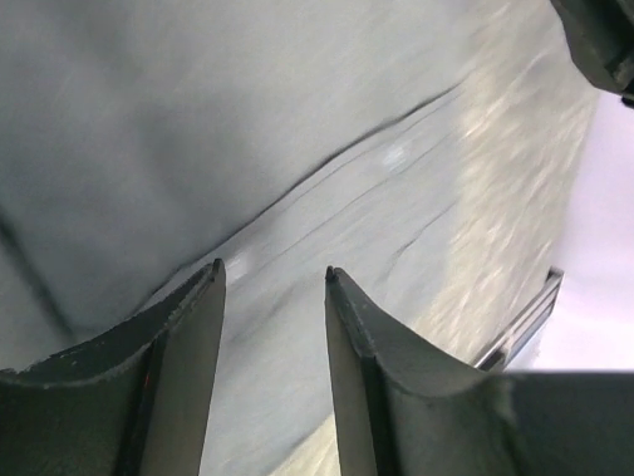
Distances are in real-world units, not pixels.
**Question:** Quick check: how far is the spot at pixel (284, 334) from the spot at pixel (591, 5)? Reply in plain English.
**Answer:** Around 19.2cm.

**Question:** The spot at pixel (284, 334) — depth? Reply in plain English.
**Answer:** Somewhere near 25.6cm.

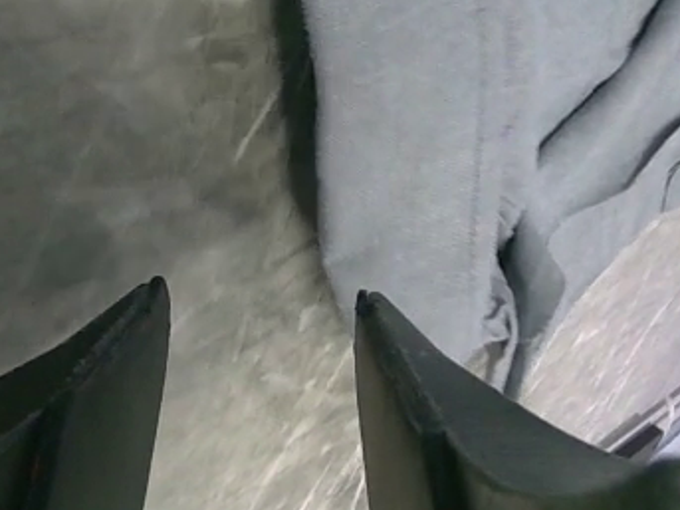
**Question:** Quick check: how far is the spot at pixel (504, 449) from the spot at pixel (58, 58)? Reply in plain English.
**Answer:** Around 8.8cm.

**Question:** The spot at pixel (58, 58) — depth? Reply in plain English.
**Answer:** Somewhere near 11.8cm.

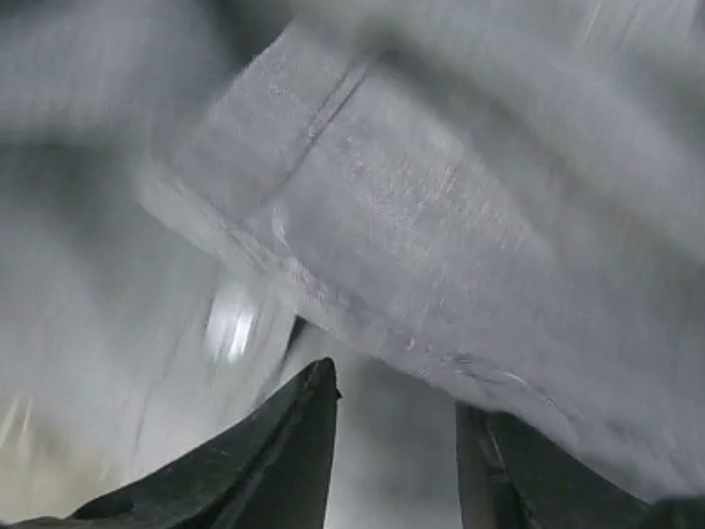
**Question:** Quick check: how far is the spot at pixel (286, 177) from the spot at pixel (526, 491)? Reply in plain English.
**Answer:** Around 11.1cm.

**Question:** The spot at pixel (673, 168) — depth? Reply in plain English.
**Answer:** Somewhere near 15.8cm.

